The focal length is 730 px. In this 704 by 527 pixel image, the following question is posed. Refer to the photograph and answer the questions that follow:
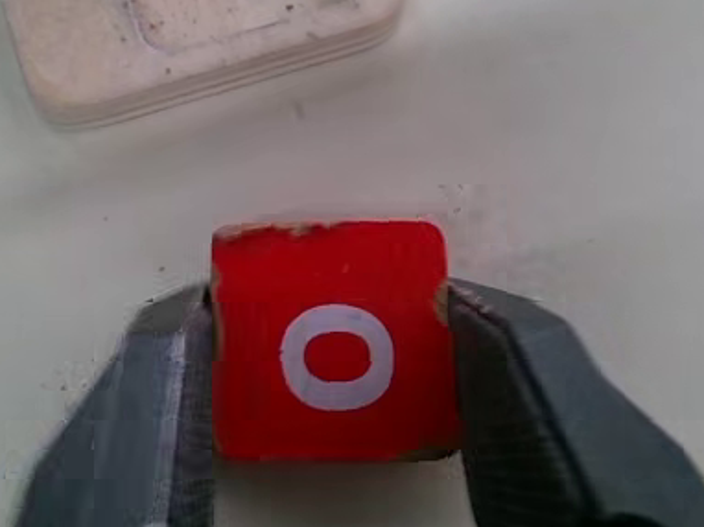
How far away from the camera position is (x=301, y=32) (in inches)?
4.41

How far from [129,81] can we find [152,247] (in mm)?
25

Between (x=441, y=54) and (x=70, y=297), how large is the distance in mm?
69

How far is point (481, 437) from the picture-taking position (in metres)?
0.084

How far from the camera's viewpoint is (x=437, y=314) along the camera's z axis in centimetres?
9.6

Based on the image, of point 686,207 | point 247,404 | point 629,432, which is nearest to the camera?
point 629,432

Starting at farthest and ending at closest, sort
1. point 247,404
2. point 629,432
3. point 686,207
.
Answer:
1. point 686,207
2. point 247,404
3. point 629,432

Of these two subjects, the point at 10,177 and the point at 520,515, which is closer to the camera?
the point at 520,515

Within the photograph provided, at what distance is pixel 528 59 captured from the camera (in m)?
0.119

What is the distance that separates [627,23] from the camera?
123 mm

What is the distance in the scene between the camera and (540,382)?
2.84 inches

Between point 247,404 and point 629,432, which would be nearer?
point 629,432

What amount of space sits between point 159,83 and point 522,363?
2.65 inches

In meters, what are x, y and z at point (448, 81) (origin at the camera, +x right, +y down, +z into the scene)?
(0.015, -0.029, 0.117)

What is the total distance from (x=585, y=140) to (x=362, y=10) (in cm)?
4.0

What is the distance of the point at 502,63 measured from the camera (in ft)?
0.390

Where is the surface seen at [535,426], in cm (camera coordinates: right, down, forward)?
(1.7, 1.5, 6.9)

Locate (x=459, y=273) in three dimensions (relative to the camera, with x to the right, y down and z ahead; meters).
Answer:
(0.016, 0.002, 0.111)

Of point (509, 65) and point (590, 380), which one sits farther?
point (509, 65)

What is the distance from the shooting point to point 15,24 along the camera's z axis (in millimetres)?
108

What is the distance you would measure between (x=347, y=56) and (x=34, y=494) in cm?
8.2

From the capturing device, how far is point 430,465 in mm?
103
